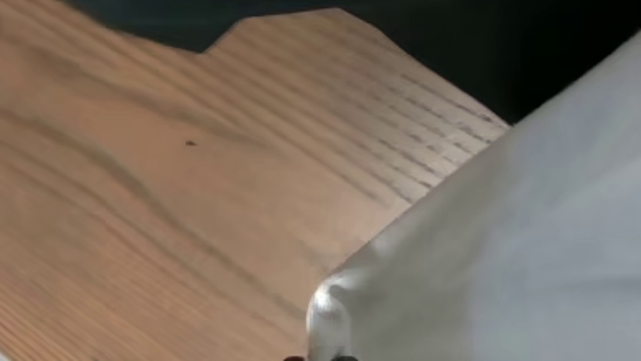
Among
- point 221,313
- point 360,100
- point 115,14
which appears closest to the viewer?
point 115,14

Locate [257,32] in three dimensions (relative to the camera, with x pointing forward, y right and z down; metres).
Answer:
(0.215, -0.025, -0.059)

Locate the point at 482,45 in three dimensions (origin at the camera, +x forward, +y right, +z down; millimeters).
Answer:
(146, 44, -36)

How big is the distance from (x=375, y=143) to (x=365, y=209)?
0.028 m

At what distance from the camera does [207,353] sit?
0.289 meters

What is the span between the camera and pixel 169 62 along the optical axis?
0.789 ft

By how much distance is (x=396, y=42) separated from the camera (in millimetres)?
165

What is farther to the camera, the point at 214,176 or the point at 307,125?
the point at 214,176

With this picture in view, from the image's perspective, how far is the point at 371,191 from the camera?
0.213m

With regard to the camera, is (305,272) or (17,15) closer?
(305,272)

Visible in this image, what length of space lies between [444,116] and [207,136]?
0.108 meters

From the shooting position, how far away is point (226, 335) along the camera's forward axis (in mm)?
279

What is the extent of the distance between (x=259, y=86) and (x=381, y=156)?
5.9 cm

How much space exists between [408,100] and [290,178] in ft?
0.205

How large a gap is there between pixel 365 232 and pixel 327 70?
6.7 centimetres

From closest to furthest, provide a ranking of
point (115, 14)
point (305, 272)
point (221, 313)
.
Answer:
1. point (115, 14)
2. point (305, 272)
3. point (221, 313)

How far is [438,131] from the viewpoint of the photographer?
0.193m

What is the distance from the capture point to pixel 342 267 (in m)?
0.209

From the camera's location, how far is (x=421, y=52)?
160 mm

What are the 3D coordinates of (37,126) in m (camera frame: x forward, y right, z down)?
(0.299, -0.157, -0.030)

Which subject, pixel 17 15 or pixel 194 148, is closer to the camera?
pixel 194 148

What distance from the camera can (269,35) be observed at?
0.213 metres

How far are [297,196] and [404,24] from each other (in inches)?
3.79
